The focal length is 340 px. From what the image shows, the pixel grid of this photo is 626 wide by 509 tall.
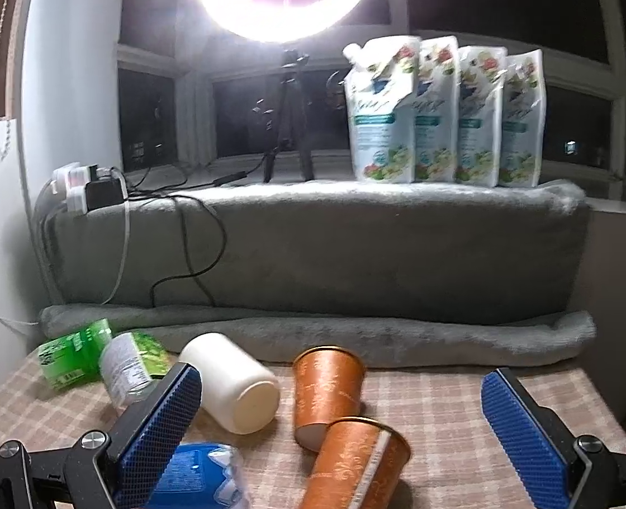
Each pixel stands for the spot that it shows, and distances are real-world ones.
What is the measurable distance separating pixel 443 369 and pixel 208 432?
27.0 centimetres

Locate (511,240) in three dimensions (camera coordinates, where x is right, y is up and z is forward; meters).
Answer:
(0.234, 0.019, 0.360)

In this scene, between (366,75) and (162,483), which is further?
(366,75)

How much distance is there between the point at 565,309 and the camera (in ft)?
1.23

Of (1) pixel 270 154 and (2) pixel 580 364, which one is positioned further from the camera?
(1) pixel 270 154

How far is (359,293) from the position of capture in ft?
1.35

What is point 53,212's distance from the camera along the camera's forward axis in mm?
464

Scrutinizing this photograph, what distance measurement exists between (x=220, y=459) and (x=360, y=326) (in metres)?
0.23

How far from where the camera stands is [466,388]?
329mm

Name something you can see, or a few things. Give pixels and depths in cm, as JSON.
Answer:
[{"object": "grey blanket", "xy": [314, 248], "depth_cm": 40.2}, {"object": "white cup", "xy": [236, 391], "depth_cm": 27.5}, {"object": "tripod", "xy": [290, 102], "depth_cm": 44.5}]

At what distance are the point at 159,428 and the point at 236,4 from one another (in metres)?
0.53

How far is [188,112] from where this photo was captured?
3.509 feet

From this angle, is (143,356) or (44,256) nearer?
(143,356)

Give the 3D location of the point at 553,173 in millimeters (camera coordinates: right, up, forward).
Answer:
(850, 305, 989)

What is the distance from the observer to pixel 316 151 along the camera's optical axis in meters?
1.14

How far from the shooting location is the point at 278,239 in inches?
15.96

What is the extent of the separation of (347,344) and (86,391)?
0.34 m

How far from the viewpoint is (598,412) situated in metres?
0.24
